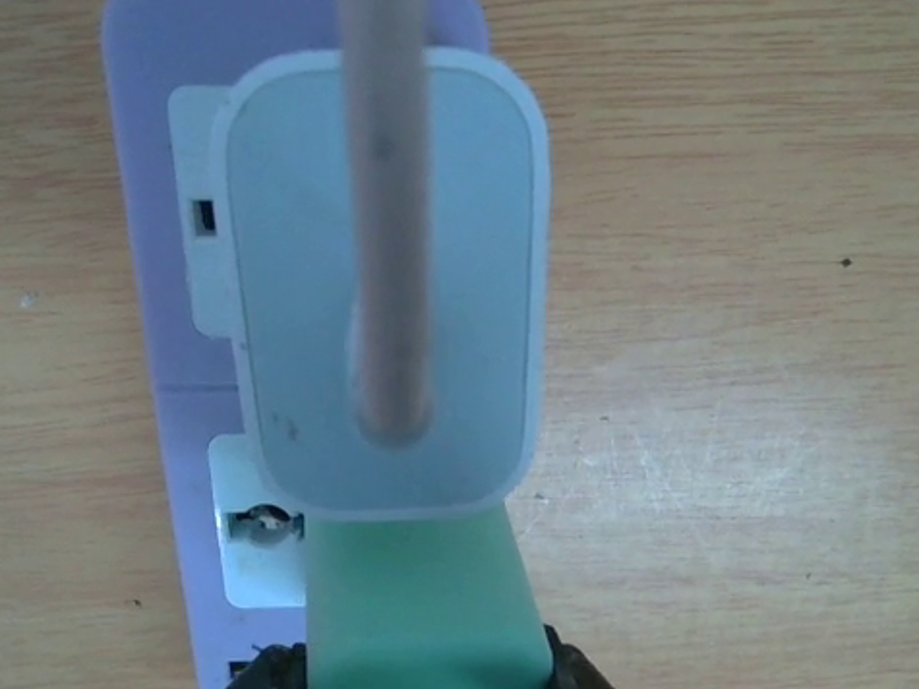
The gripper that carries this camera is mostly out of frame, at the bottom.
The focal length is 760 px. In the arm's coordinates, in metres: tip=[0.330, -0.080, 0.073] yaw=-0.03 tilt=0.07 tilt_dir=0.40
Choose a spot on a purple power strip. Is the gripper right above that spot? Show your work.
Purple power strip: at (186, 22)
Going straight down, the gripper lands at: (420, 686)
Gap right in the image ≈ -0.027 m
Gap up in the image ≈ 0.076 m
Image right, in the arm's axes = (cos(yaw), sin(yaw)) = (cos(-0.03), sin(-0.03)) = (1.000, -0.030)
Image up, in the arm's axes = (-sin(yaw), cos(yaw)) = (0.030, 1.000)
Move = gap right × image right + gap up × image up = -0.027 × (1.000, -0.030) + 0.076 × (0.030, 1.000) = (-0.025, 0.077) m
New position = tip + move = (0.330, -0.080) + (-0.025, 0.077) = (0.305, -0.003) m
Length of the move = √((-0.025)² + 0.077²) = 0.081 m
Lined up (within 0.02 m)? 0.081 ≥ 0.02, so no
